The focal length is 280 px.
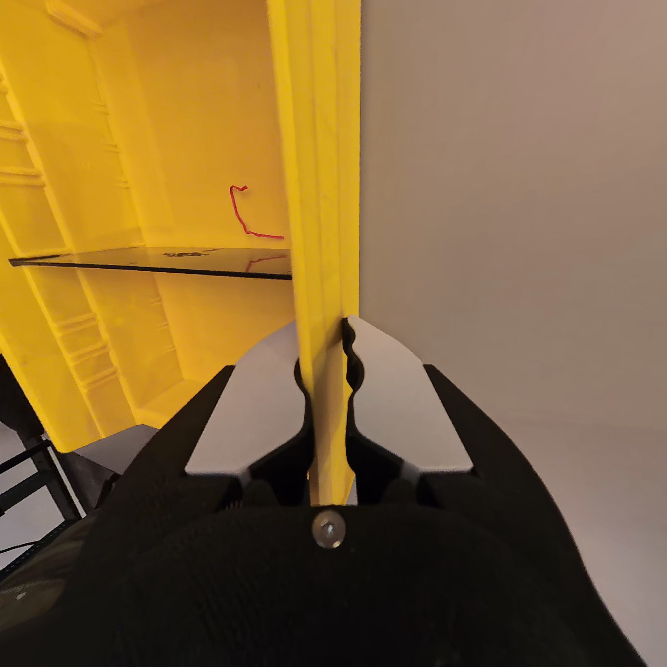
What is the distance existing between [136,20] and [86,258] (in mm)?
142

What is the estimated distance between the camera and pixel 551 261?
138mm

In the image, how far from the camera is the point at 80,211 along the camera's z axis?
0.19 metres

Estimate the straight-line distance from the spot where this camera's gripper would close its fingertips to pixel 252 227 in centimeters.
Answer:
9.1

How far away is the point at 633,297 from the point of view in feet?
0.43

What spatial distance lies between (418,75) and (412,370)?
13.8 cm

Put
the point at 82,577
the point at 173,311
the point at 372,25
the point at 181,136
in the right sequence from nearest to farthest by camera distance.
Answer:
the point at 82,577, the point at 372,25, the point at 181,136, the point at 173,311

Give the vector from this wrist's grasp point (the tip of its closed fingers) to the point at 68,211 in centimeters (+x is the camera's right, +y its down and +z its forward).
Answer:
(-17.1, -7.3, 3.8)

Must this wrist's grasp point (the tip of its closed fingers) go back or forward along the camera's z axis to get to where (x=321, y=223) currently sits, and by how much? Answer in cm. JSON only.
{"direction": "back", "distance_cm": 4.6}

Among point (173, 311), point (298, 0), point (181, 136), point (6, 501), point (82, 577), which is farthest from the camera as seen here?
point (6, 501)

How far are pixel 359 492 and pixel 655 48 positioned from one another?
0.936ft

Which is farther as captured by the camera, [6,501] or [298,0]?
[6,501]

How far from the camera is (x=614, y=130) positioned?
0.11m

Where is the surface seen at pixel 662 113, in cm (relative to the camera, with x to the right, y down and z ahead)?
(12.6, -8.5, 10.7)

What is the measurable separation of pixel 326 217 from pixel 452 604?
0.345 feet

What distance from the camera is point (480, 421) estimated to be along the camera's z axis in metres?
0.07

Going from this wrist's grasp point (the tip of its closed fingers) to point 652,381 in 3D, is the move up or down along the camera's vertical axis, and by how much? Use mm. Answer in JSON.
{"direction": "down", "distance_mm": 31}

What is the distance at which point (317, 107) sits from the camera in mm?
88

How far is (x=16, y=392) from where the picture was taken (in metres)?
0.46

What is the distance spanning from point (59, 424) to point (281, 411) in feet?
0.71

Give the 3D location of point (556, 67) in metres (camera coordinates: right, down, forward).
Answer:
(0.090, -0.108, 0.113)

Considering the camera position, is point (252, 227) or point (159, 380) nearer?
point (252, 227)

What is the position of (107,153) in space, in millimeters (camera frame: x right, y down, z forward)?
(-157, -125, 195)

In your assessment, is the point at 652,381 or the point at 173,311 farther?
the point at 173,311

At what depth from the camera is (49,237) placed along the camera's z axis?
17.8 centimetres

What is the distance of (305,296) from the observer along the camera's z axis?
0.303ft

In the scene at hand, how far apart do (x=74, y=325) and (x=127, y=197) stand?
0.10m
